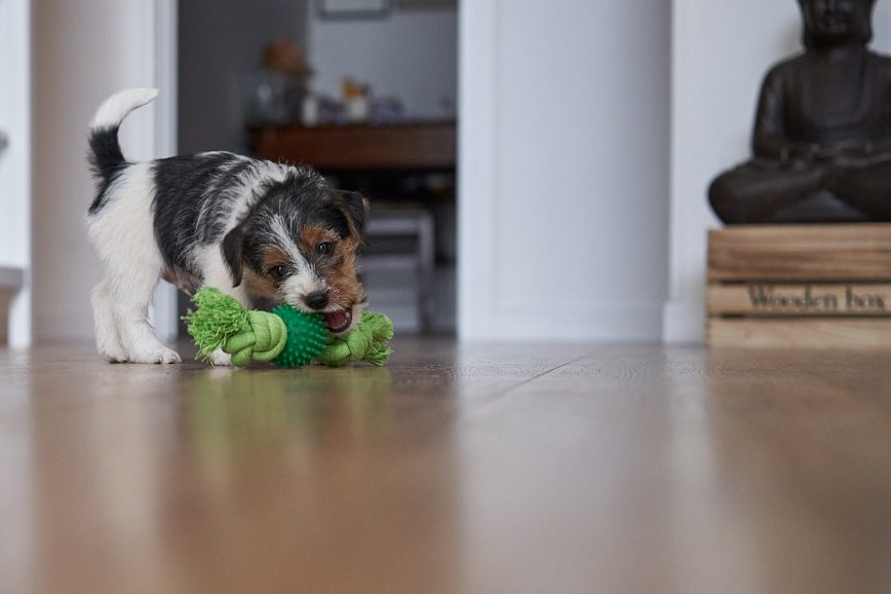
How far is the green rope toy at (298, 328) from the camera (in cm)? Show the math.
Endpoints: (185, 321), (391, 351)
Actual size ≈ 27.0 cm
Size in pixels = √((391 − 185)² + (351 − 321)²) = 208 px
Focal length ≈ 1150 px
Distance = focal length × actual size / size in pixels = 1150 × 27.0 / 208 = 149.3 cm
